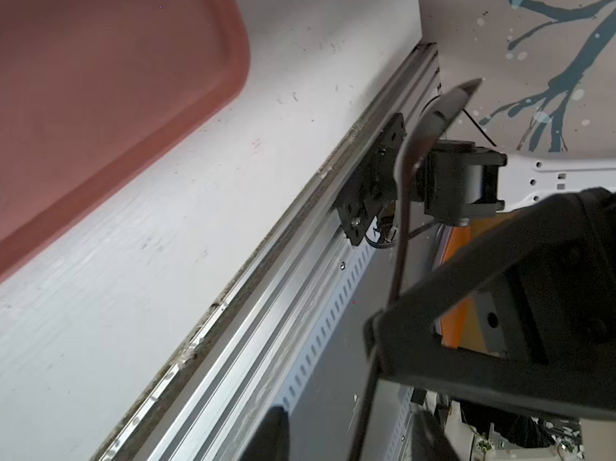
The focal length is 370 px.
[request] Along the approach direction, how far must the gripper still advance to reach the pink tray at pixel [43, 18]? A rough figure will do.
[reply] 5 in.
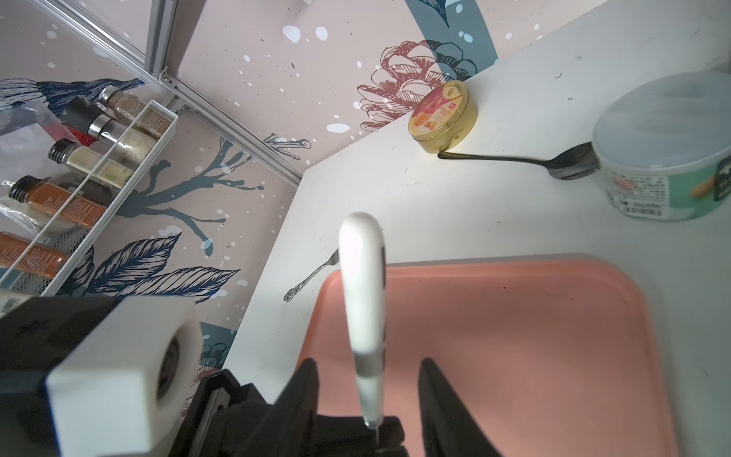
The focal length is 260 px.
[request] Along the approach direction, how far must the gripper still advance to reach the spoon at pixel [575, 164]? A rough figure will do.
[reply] 7 in.
